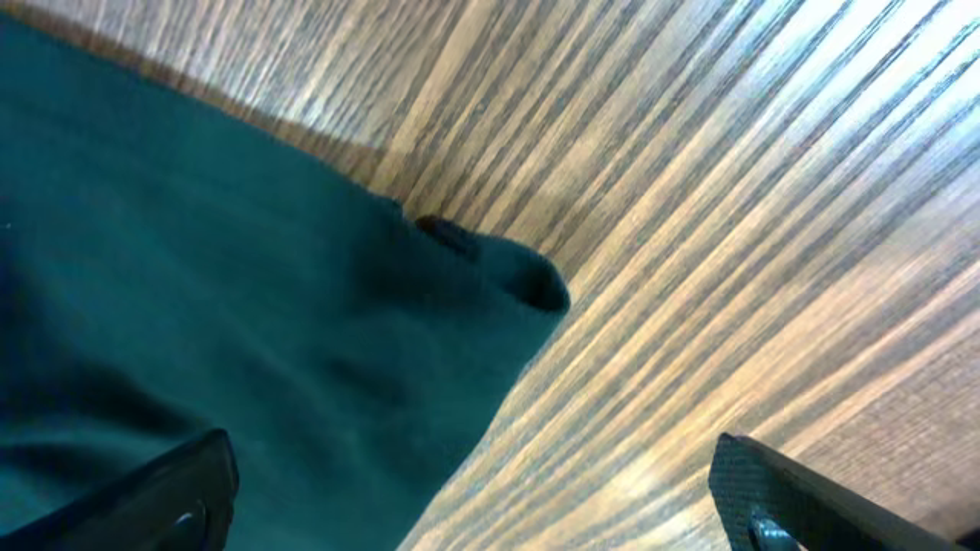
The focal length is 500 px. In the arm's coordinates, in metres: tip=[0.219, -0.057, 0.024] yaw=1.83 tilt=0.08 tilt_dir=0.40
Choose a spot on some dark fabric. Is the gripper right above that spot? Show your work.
Dark fabric: pixel (233, 299)
Spot straight below the gripper: (483, 354)
Error right in the picture: about -0.061 m
Error up in the picture: about 0.012 m
Picture right, in the arm's axes = (cos(yaw), sin(yaw)) = (cos(1.83), sin(1.83)) = (-0.256, 0.967)
Picture up, in the arm's axes = (-sin(yaw), cos(yaw)) = (-0.967, -0.256)
Move = error right * picture right + error up * picture up = -0.061 * (-0.256, 0.967) + 0.012 * (-0.967, -0.256) = (0.004, -0.062) m
Target = tip + move = (0.219, -0.057) + (0.004, -0.062) = (0.223, -0.119) m
Distance to move = sqrt(0.004^2 + (-0.062)^2) = 0.062 m
Lined up (within 0.02 m)? 0.062 >= 0.02, so no
